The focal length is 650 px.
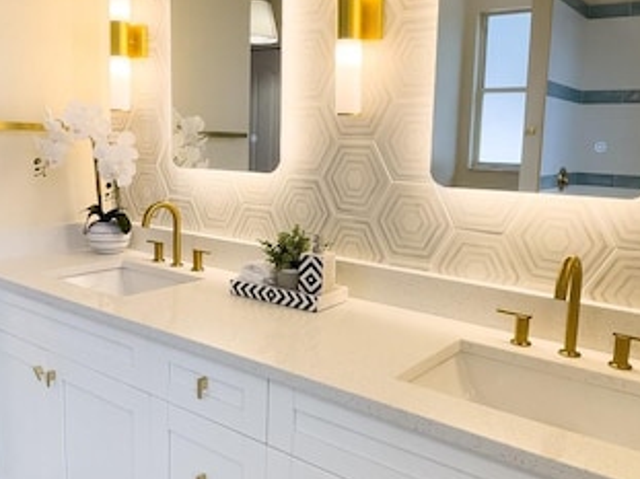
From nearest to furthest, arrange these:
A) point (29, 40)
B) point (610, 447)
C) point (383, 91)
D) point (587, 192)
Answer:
point (610, 447)
point (587, 192)
point (383, 91)
point (29, 40)

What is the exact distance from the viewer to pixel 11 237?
87.6 inches

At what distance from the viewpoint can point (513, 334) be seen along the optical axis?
152 cm

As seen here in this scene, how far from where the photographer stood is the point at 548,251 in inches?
59.8

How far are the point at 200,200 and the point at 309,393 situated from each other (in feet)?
3.89

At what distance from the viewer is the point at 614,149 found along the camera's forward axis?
4.66 feet

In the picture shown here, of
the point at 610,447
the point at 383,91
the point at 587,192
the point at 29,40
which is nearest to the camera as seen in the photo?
the point at 610,447

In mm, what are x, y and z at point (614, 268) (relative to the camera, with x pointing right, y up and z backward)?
(651, -66, -1433)

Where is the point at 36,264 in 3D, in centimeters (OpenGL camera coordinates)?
(-94, -8, -215)

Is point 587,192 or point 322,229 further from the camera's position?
point 322,229

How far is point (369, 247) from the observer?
1.82m

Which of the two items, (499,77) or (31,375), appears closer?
(499,77)

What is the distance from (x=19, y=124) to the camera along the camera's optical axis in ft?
7.11

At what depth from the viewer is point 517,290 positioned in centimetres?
153

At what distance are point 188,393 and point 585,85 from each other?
1115 millimetres

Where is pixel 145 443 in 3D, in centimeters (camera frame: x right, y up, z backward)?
(-43, -50, -157)

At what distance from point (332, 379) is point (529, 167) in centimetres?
72

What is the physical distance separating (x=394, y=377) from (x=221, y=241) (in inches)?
41.5

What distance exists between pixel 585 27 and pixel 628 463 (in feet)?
3.12

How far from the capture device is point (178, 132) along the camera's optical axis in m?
2.31

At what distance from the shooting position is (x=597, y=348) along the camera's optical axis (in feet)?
4.68

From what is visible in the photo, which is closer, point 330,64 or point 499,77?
point 499,77

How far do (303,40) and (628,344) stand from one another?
1.21 m
